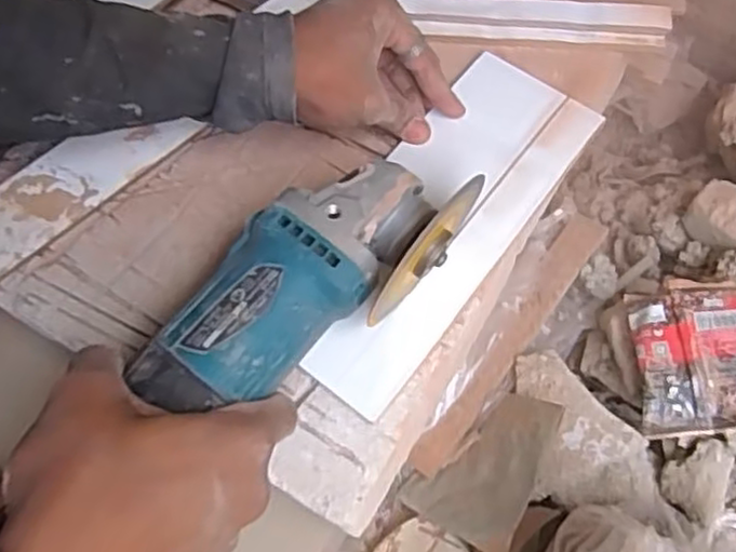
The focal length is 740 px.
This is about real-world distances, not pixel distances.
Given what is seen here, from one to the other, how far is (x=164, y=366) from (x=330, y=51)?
0.615 feet

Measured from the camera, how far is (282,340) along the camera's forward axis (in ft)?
1.224

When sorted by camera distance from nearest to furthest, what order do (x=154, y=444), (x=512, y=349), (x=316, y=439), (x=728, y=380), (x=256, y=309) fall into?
(x=154, y=444) → (x=256, y=309) → (x=316, y=439) → (x=728, y=380) → (x=512, y=349)

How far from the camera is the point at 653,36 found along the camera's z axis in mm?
495

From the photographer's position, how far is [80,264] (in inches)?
19.25

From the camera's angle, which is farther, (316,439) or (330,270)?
(316,439)

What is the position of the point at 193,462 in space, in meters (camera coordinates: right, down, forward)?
(-0.067, 0.072, 0.326)

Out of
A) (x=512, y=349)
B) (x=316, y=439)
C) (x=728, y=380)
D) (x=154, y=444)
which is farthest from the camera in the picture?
(x=512, y=349)

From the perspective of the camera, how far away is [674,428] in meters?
0.519

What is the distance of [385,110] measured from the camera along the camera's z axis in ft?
1.433

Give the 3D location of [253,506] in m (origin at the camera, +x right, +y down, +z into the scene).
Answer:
(-0.047, 0.096, 0.352)

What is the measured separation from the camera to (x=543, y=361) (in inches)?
22.62

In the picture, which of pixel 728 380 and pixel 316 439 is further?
pixel 728 380

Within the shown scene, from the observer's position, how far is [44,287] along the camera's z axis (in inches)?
19.17

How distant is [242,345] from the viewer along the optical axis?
36.5 cm

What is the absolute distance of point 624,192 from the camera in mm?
664

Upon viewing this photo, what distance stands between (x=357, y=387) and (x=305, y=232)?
0.352 ft

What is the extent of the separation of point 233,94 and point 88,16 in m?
0.081

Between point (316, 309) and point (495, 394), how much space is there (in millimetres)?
252

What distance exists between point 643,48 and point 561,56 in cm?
6.0

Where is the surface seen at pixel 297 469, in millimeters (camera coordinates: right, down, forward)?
(-35, 100, 431)

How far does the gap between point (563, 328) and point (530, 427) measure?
0.115m

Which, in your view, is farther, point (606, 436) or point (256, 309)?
point (606, 436)
